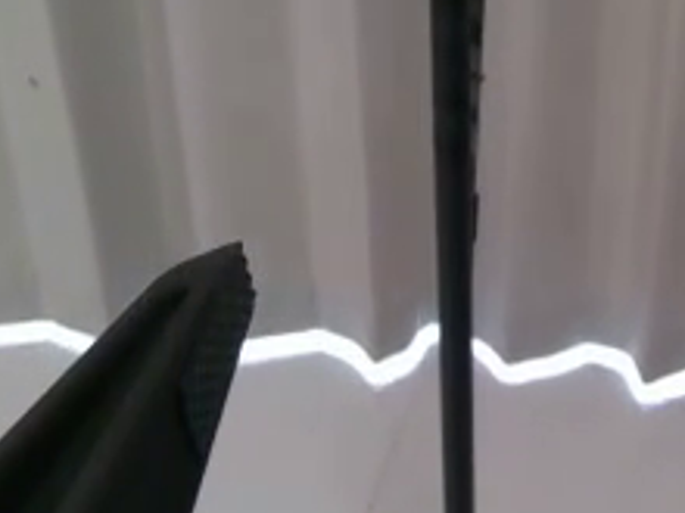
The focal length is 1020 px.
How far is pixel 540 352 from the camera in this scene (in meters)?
1.356

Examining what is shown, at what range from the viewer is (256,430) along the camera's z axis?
1310mm

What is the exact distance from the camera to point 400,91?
4.136ft

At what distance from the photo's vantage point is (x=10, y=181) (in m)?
1.459

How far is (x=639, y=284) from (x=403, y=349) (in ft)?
1.095

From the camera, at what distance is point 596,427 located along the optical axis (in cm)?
126.5

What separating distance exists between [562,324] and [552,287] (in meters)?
0.057

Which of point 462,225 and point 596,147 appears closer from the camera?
point 462,225

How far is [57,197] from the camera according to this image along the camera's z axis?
1437 millimetres

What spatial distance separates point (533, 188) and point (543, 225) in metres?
0.052

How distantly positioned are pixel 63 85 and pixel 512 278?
1.973ft

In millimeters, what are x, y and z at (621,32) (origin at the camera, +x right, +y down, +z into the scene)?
(327, -264, 1166)

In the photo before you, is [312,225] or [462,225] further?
[312,225]

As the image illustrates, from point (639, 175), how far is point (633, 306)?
180mm

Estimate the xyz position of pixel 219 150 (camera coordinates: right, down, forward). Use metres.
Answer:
(-0.147, -0.134, 1.378)

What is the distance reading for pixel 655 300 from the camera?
4.172 ft

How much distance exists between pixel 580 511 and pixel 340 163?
522 millimetres

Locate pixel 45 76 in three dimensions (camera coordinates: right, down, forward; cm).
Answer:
(-34.8, -21.8, 135.4)

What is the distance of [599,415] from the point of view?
1.286 meters

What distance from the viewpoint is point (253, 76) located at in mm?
1318
